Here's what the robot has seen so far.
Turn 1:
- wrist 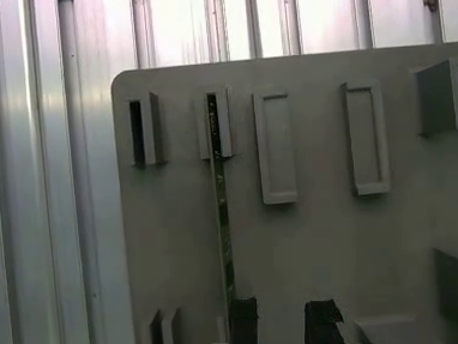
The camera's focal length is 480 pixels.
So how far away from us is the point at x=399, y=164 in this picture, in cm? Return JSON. {"answer_cm": 24.7}
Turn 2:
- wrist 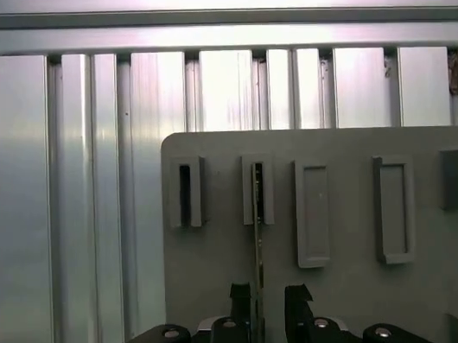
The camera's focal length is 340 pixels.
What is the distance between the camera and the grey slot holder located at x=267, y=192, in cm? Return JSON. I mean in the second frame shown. {"answer_cm": 16.9}
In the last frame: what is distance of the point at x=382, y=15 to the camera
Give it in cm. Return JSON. {"answer_cm": 20.1}
